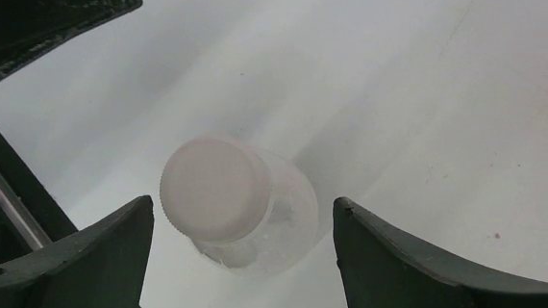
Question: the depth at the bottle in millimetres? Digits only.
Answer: 109

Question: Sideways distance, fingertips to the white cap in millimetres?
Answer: 7 to the left

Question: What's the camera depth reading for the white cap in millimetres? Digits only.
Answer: 111

